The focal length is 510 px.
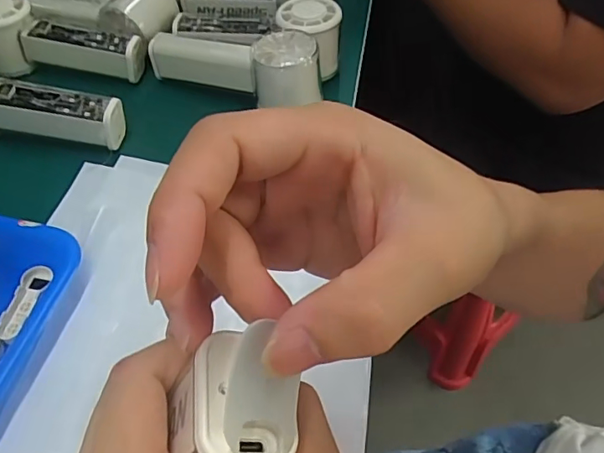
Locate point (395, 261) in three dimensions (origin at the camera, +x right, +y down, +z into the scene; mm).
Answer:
(25, 9, 138)

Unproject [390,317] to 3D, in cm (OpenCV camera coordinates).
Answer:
(2.3, 2.3, 13.1)

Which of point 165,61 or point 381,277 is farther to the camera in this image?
point 165,61

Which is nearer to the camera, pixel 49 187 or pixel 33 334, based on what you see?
pixel 33 334

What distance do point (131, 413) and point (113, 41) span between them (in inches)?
15.08

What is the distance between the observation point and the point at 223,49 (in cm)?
42.9

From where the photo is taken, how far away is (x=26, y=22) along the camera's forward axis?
434 millimetres

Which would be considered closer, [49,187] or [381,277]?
[381,277]

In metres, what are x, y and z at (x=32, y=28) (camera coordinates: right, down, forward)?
(-0.239, -0.175, 0.438)

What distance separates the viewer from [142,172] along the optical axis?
0.395 meters

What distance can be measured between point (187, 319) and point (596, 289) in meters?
0.242

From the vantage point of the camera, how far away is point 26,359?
29.6 cm

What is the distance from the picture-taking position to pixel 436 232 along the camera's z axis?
147 millimetres

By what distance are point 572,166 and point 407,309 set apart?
541mm

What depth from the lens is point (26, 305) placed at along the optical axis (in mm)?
315

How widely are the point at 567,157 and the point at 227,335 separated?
1.741ft

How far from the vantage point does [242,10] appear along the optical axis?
1.639 feet

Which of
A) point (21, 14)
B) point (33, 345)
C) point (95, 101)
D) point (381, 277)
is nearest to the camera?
point (381, 277)

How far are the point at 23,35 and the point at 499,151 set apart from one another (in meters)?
0.478

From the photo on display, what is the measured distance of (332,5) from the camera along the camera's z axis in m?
0.444

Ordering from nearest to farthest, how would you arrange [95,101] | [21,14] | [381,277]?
1. [381,277]
2. [95,101]
3. [21,14]

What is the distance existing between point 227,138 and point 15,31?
40.3 cm

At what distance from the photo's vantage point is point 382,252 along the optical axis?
0.140 metres
